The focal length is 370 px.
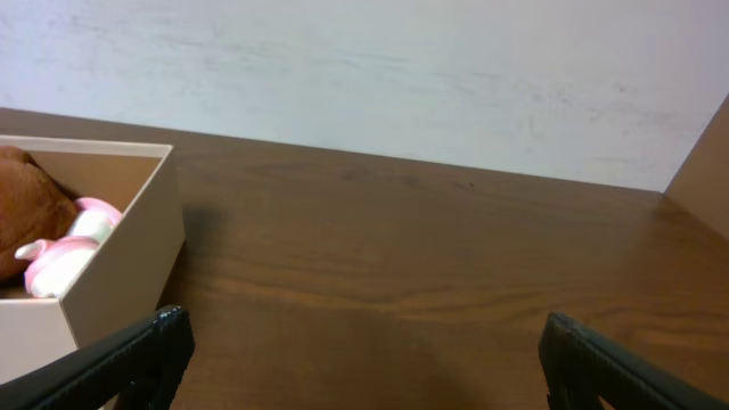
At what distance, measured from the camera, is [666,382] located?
6.1 cm

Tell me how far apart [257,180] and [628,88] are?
0.56 meters

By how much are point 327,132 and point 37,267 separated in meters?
0.41

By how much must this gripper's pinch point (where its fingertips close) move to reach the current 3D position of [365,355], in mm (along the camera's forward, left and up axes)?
(191, -3, -83)

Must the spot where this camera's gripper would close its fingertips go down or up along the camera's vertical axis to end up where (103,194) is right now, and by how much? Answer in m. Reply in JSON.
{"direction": "up", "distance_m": 0.043}

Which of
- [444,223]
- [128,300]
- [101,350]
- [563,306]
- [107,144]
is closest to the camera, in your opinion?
[101,350]

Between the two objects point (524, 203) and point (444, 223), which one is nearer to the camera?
point (444, 223)

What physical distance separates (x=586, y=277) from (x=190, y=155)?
0.53 metres

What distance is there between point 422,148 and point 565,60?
0.795ft

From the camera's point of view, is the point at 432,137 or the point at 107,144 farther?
the point at 432,137

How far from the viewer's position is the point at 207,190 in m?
0.46

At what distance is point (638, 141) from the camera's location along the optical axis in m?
0.59

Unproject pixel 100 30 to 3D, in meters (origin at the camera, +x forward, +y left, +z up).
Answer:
(0.525, 0.374, 0.249)

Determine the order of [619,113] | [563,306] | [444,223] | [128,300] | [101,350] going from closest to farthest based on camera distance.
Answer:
[101,350], [128,300], [563,306], [444,223], [619,113]

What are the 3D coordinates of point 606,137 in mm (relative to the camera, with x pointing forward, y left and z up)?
(593, -397, 107)

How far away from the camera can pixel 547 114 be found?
0.58 metres

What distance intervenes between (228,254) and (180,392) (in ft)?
0.47

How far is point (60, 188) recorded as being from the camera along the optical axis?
1.062ft

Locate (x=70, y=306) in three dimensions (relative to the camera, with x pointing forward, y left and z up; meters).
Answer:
(0.175, 0.139, -0.050)

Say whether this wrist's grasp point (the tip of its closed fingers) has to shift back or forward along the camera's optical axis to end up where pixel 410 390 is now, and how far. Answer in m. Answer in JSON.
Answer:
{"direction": "forward", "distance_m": 0.172}

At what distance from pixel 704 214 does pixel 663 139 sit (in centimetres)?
13.1

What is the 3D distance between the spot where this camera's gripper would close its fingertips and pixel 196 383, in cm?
21.0

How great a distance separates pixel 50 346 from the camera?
18.1cm

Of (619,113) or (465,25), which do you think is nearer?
(465,25)

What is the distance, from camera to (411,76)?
1.807 feet

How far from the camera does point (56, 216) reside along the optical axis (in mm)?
284

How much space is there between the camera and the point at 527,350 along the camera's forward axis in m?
0.31
